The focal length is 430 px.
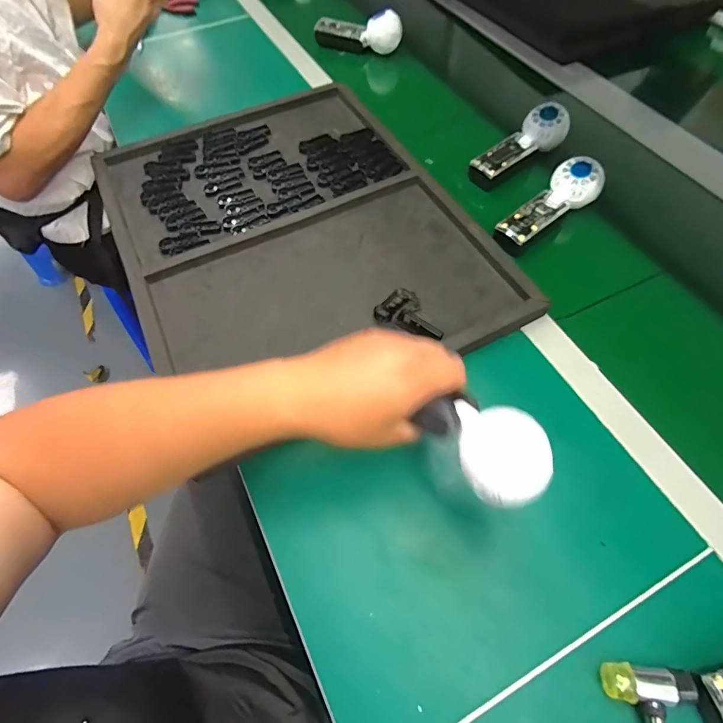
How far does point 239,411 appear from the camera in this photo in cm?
29.9

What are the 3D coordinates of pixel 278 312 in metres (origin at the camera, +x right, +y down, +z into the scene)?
(-0.101, -0.059, 0.516)

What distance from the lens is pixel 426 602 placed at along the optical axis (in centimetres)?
36.0

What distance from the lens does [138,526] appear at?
543 millimetres

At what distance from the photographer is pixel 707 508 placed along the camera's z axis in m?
0.396

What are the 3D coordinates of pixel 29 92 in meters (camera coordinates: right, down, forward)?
(-0.482, -0.392, 0.619)

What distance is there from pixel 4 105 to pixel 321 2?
0.896 m

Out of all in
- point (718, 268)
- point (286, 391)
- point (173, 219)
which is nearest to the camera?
point (286, 391)

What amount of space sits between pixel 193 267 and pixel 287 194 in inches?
6.81

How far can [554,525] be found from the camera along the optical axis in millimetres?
395

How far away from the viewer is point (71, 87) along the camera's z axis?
0.595m

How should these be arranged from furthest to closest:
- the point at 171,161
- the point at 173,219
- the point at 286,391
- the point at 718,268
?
the point at 718,268, the point at 171,161, the point at 173,219, the point at 286,391

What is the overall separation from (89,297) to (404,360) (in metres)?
1.641

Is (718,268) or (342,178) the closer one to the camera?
(342,178)

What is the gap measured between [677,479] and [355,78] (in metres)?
0.896

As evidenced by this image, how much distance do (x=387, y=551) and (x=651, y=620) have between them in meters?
0.221

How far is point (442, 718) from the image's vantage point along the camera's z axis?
1.061ft

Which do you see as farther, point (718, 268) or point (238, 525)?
point (718, 268)

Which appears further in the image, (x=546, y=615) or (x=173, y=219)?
(x=173, y=219)

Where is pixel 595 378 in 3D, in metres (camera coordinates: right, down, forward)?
(0.257, 0.019, 0.468)

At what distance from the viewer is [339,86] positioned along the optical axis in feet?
2.397

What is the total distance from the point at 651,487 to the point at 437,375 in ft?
0.830

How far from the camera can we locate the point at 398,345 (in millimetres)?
332
